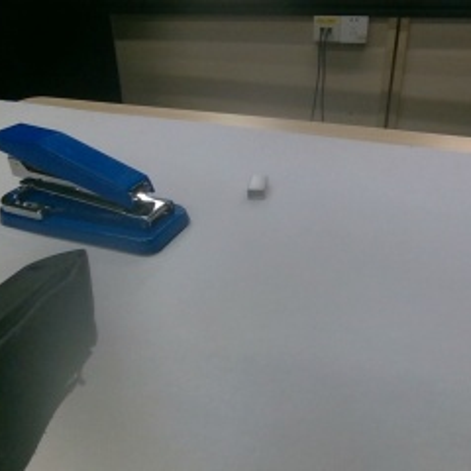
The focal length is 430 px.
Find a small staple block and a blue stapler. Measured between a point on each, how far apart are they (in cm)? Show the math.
Small staple block: pixel (256, 191), depth ≈ 31.3 cm
Blue stapler: pixel (83, 201), depth ≈ 27.6 cm
Gap across the image ≈ 11.2 cm
Depth gap = 31.3 - 27.6 = 3.7 cm
Distance = sqrt(gap across the image^2 + depth gap^2) = sqrt(11.2^2 + 3.7^2) = 11.8 cm
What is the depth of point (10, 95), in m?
1.004
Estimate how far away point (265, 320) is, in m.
0.208
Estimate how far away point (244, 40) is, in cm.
144.6
